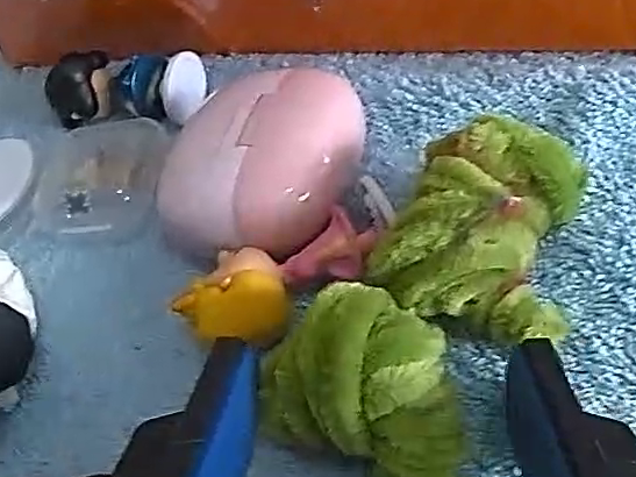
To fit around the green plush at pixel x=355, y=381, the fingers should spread 4 cm.
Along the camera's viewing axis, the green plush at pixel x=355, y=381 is 11 cm out.
